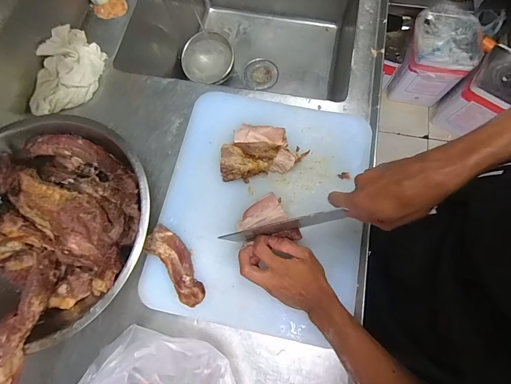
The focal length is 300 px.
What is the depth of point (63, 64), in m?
0.583
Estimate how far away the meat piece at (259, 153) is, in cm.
54.5
